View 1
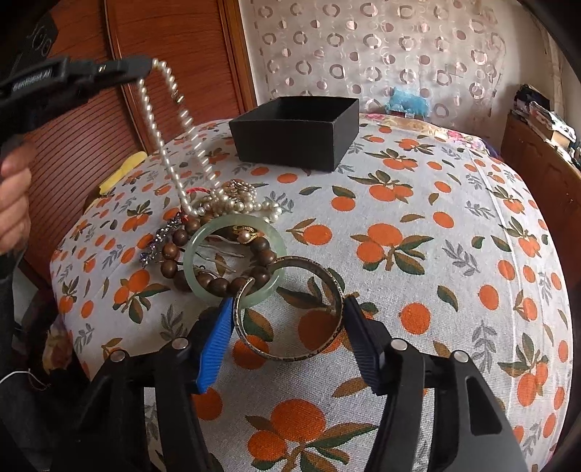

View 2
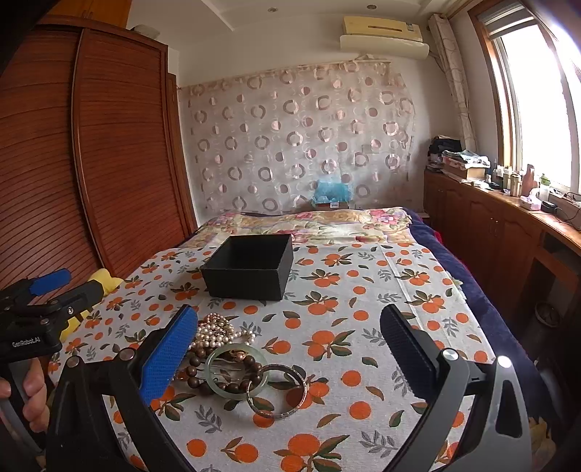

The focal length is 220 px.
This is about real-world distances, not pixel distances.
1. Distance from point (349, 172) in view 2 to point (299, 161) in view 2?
50 cm
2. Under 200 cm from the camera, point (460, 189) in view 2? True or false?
true
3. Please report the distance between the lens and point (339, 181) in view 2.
211 cm
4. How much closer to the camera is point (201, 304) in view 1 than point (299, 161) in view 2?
193 cm
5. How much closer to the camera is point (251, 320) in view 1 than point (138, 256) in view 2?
85 cm
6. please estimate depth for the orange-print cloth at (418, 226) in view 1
16 cm
